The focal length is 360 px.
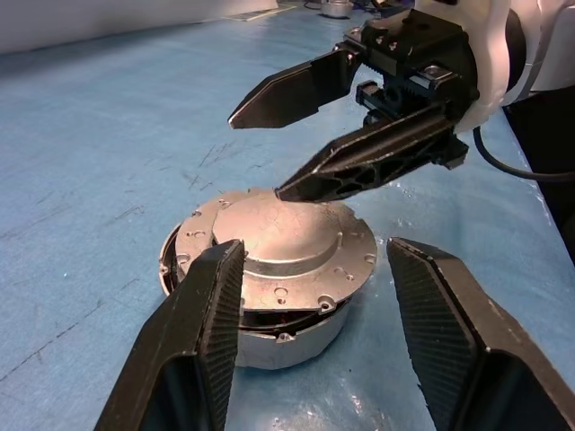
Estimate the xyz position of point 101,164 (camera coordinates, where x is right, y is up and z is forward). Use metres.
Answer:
(-0.155, 0.046, 0.288)

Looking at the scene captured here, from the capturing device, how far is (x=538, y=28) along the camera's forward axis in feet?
0.49

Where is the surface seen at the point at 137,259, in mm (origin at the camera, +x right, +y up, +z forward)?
(-90, -23, 207)

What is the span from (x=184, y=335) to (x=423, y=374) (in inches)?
2.15

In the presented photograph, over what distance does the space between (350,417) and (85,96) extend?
430 millimetres

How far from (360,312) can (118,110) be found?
0.34 metres

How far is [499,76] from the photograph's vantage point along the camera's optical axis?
0.14 meters

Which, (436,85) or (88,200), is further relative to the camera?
(88,200)

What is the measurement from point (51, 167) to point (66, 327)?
17.0cm

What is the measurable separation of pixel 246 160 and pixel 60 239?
157 mm

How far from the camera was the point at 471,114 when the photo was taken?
15.8 centimetres

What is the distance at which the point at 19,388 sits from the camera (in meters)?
0.14

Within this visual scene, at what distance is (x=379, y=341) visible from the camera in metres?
0.18

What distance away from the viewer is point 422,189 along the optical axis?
0.29 meters

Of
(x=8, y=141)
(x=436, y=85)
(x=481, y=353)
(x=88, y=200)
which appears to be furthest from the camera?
(x=8, y=141)

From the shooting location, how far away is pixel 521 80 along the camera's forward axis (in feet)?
0.55

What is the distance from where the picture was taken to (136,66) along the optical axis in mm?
503

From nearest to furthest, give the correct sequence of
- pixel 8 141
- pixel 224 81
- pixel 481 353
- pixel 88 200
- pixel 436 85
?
pixel 481 353 < pixel 436 85 < pixel 88 200 < pixel 8 141 < pixel 224 81

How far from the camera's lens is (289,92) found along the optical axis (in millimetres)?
173

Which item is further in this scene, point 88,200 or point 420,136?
point 88,200

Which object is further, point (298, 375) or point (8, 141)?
point (8, 141)

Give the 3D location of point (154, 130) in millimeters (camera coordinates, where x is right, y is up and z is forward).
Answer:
(-132, 89, 344)

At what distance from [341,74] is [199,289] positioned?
0.14 meters
